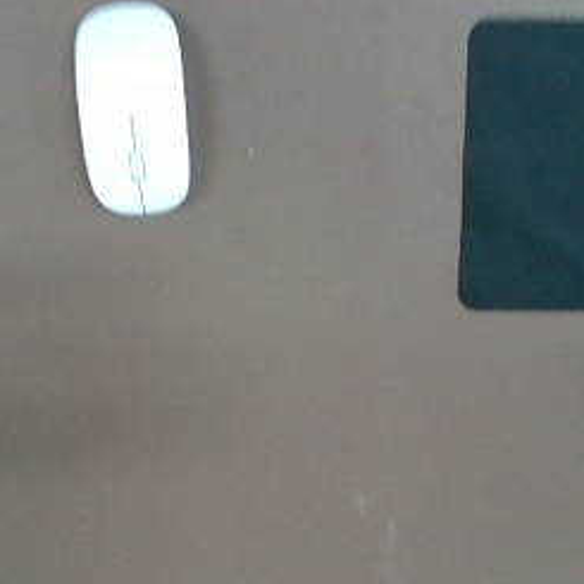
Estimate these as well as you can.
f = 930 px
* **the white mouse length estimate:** 11.4 cm
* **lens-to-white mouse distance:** 49.6 cm
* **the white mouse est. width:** 5.7 cm
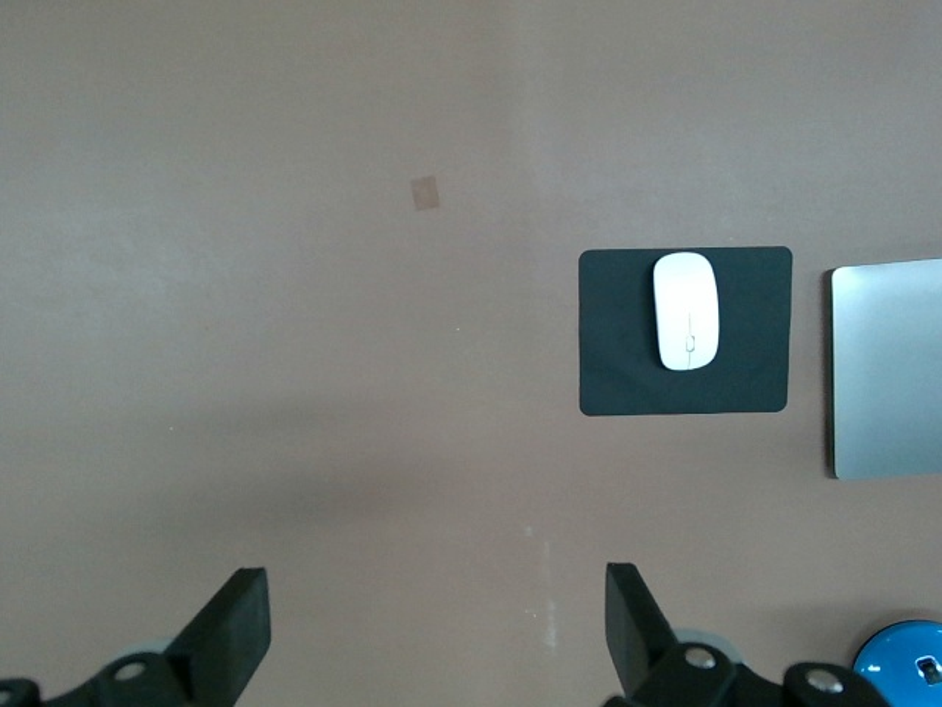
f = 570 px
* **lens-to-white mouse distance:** 53.9 cm
